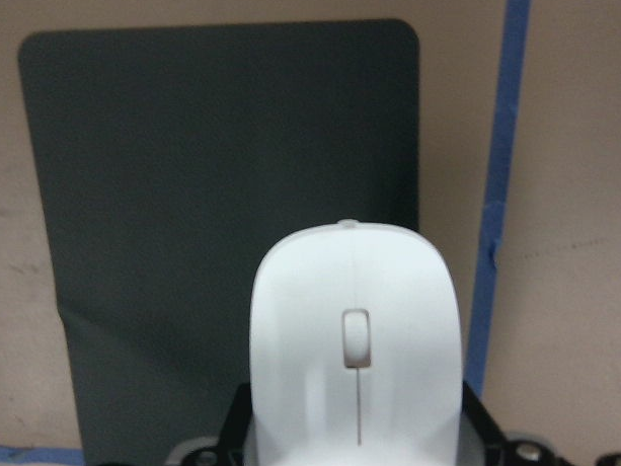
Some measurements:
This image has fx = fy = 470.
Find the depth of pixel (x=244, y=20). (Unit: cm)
About 19.0cm.

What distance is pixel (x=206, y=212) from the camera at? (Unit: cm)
Pixel (x=206, y=212) sits about 20.3cm away.

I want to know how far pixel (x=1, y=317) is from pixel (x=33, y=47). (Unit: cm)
They're about 11.9cm apart.

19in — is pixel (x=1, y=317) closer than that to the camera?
yes

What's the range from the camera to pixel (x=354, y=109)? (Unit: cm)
About 19.6cm.

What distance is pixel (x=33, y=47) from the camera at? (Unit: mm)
The camera is 191mm from pixel (x=33, y=47).

